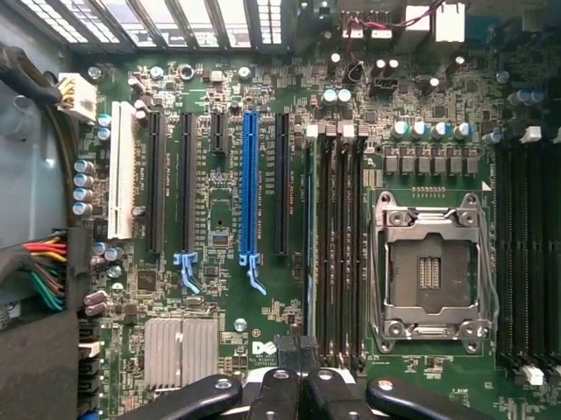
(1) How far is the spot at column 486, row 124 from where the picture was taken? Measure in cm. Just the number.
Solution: 22.7
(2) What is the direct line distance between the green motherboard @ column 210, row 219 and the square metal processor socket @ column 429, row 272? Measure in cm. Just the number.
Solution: 14.7
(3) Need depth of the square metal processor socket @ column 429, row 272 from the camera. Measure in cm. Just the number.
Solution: 22.3
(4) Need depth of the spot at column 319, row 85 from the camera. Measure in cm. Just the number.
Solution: 23.1
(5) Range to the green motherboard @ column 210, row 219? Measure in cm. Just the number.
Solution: 22.8
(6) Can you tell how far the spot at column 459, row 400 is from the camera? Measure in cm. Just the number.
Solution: 22.2
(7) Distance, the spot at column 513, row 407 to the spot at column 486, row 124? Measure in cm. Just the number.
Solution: 18.6
